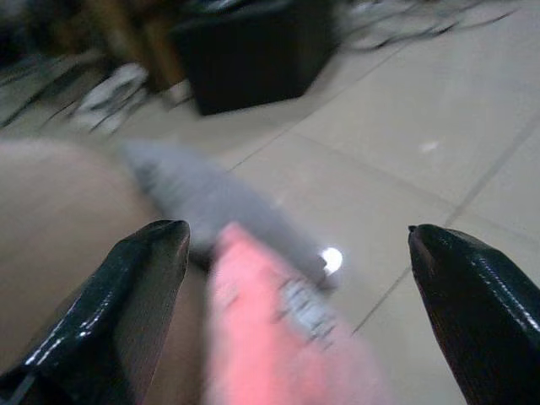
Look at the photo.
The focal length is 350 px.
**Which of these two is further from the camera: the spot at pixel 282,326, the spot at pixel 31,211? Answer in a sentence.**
The spot at pixel 31,211 is deeper.

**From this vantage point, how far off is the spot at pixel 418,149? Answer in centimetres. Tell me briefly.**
87.3 cm.

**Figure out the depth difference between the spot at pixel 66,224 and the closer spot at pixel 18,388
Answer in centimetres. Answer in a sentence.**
The gap is 28.0 cm.

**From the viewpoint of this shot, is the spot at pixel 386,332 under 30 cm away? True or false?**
False

